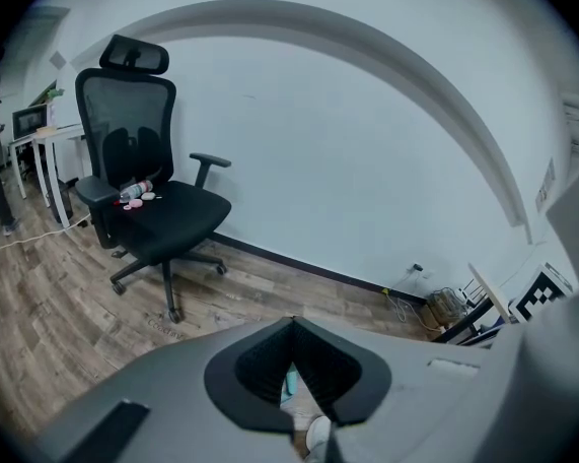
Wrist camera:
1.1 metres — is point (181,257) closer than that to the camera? yes
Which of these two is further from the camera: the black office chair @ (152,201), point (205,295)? Point (205,295) is deeper.
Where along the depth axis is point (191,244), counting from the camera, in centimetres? Somewhere near 52.8 centimetres.
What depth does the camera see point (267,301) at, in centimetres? Looks like 86.8 centimetres.
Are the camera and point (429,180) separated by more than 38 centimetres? yes
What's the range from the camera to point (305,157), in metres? Looks like 0.795 metres.
